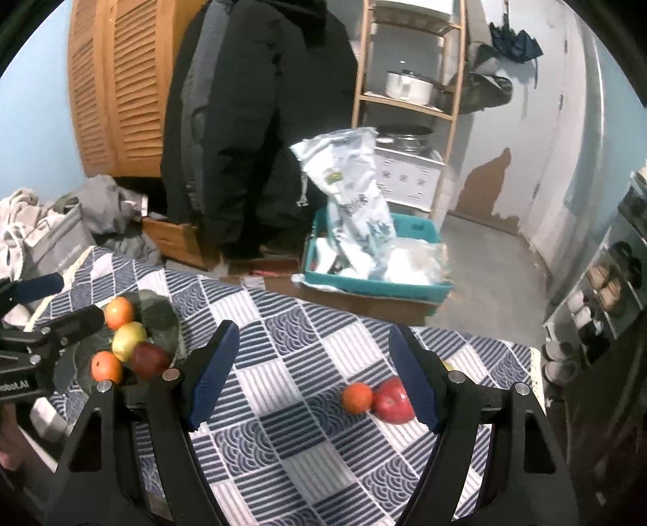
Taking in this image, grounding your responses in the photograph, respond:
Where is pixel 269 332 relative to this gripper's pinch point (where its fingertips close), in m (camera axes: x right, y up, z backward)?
(-0.071, -0.078, -0.264)

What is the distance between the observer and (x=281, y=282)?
79.3 cm

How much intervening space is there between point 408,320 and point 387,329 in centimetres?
24.4

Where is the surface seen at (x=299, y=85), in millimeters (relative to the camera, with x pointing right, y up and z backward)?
(-32, 412, -477)

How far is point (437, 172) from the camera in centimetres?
62.2

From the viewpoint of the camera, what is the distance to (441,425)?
0.182 feet

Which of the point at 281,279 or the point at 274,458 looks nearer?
the point at 274,458

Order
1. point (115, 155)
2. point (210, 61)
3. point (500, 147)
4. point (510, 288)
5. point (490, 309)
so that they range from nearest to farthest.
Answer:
point (210, 61), point (115, 155), point (490, 309), point (510, 288), point (500, 147)

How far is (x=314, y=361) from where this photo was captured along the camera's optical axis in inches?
14.62

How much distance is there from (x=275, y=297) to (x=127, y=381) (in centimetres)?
31.7

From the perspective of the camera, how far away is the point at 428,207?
704 mm

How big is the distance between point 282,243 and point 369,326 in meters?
0.601

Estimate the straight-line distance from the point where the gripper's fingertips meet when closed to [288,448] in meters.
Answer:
0.259

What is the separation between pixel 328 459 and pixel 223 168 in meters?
0.588

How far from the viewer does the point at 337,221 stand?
1.880ft

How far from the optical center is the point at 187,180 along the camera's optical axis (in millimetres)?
603

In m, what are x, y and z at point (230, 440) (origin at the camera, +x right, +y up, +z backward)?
(-0.110, -0.239, -0.259)

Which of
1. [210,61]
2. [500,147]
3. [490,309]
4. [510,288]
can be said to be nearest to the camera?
[210,61]

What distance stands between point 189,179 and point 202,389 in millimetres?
664

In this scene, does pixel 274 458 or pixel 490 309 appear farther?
pixel 490 309

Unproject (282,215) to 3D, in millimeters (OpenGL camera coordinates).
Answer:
(-82, 126, -667)

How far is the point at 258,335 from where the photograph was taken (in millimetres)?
382

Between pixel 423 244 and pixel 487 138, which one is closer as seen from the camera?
pixel 423 244

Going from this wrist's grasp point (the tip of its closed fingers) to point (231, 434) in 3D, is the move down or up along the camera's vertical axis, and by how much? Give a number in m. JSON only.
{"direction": "down", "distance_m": 0.196}

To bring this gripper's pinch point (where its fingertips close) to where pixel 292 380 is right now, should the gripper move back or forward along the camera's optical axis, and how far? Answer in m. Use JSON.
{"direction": "forward", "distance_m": 0.215}

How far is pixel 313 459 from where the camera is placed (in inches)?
10.20

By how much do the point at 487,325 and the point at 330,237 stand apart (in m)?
0.813
